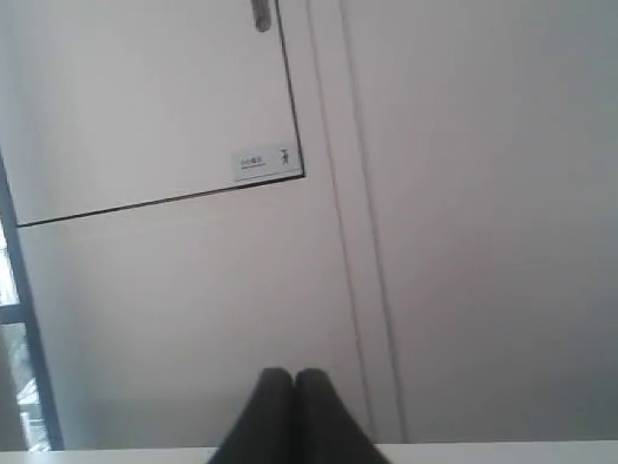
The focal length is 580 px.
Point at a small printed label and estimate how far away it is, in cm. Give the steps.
Location: (276, 159)
Opposite edges: (233, 168), (300, 156)
Span in the image = sqrt((300 - 233)**2 + (168 - 156)**2) = 68 px
Real span ~ 13.2 cm
Depth = focal length * real span / span in the image = 580 * 13.2 / 68 = 112.6 cm
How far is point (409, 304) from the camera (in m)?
1.07
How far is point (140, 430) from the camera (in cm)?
129.0
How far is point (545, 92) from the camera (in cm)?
94.2
